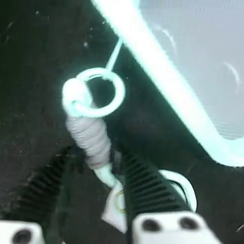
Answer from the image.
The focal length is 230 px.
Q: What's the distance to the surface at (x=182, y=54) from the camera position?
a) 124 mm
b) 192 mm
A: a
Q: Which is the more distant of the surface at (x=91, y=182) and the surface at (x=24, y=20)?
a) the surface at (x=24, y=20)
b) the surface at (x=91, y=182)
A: b
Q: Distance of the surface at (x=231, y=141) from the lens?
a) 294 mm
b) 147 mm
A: b
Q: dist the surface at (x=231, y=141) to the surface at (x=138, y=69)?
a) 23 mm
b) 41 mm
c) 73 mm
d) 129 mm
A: c
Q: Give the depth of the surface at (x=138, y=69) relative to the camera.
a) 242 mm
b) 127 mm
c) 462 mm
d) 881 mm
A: b
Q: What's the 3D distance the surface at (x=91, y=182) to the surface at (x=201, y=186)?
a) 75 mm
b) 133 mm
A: a
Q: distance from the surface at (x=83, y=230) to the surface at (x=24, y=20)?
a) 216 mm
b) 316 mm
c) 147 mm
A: c
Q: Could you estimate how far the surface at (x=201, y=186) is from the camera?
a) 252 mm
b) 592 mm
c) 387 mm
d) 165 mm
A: d
